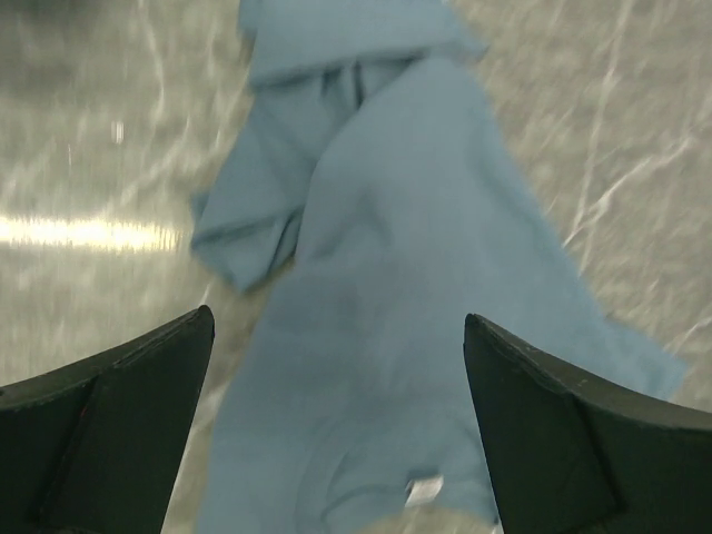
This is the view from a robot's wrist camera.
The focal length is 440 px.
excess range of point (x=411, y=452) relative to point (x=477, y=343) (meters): 0.202
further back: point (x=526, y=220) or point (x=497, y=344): point (x=526, y=220)
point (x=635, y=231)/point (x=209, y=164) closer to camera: point (x=209, y=164)
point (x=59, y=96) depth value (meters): 0.255
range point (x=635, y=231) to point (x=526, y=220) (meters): 0.151
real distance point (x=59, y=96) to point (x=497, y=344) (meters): 0.282
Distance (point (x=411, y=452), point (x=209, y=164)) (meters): 0.257
